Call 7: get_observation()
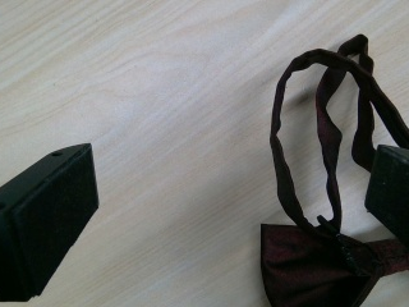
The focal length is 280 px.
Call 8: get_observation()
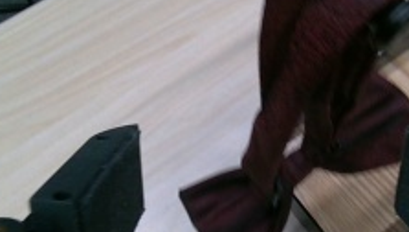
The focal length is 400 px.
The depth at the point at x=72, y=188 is 0.075 meters.
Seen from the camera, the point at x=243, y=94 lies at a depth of 0.300 meters.
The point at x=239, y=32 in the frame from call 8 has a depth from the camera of 0.329 meters.
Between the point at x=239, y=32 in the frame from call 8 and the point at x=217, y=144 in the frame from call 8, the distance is 0.100 meters.
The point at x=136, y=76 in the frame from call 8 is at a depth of 0.322 meters.
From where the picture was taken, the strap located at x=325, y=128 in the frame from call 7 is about 0.148 meters away.
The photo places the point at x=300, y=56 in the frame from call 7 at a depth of 0.152 meters.
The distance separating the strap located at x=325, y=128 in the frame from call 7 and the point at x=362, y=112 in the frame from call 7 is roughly 0.024 meters.
